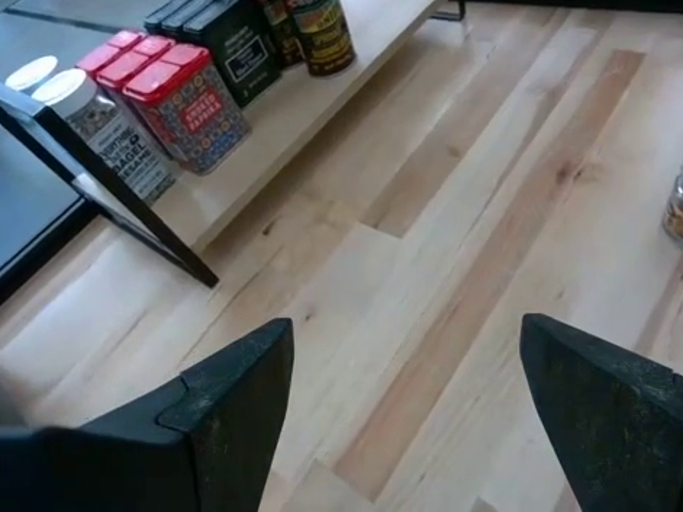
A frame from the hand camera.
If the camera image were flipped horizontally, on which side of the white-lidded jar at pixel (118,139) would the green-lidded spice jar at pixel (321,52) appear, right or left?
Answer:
left
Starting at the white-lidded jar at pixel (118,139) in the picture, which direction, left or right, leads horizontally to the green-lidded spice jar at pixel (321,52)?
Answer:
right
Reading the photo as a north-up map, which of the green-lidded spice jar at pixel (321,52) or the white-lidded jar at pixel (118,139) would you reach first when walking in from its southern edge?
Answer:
the white-lidded jar
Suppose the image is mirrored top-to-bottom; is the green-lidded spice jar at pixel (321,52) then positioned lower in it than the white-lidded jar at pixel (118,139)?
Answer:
yes
